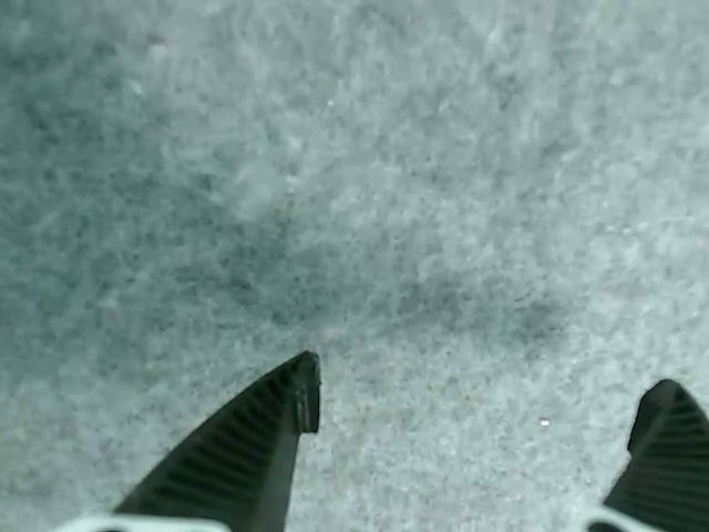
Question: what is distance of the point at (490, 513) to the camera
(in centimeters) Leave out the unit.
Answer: 14.5

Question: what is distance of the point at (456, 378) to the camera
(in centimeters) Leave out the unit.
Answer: 13.4

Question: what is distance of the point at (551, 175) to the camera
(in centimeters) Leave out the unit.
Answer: 12.0

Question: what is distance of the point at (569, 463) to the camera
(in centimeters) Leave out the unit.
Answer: 14.1

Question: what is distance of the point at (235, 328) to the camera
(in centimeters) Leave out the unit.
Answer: 12.9

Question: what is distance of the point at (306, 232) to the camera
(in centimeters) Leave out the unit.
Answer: 12.3

